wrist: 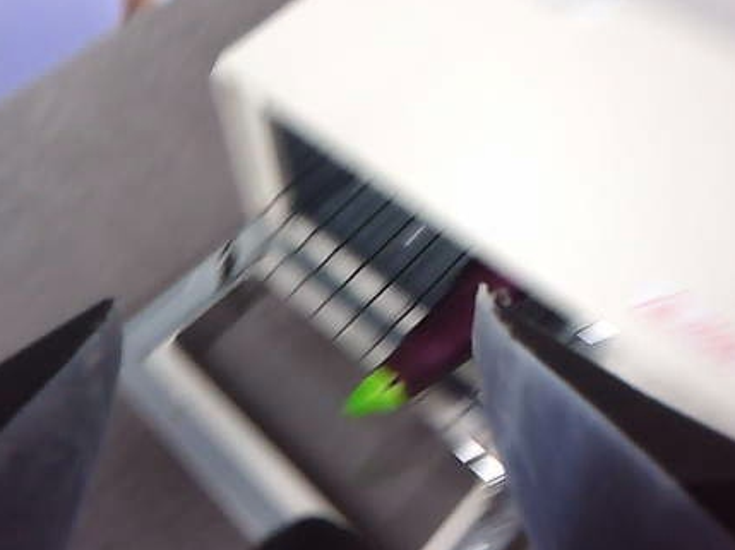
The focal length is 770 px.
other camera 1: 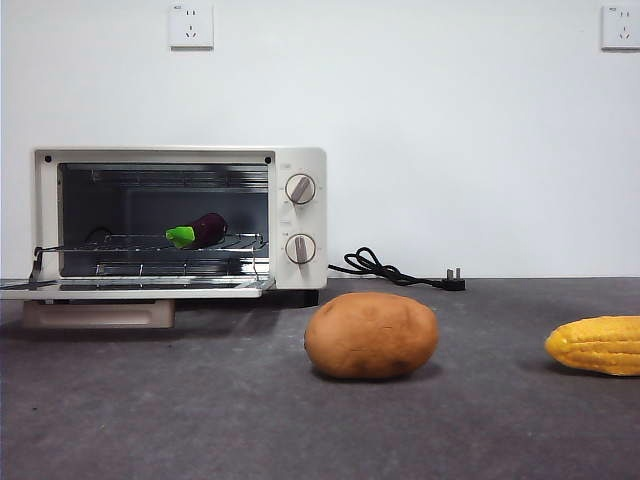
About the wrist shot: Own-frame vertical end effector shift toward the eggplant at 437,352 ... down
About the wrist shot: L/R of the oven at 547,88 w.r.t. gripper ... right
